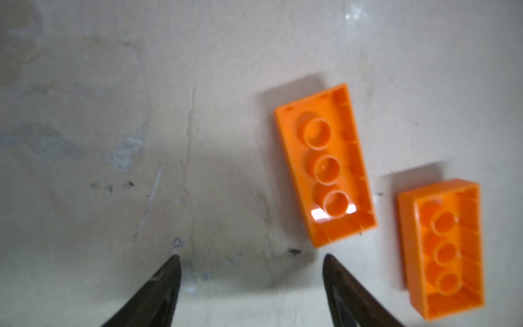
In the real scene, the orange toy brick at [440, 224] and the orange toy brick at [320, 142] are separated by 7.5cm, point to point.
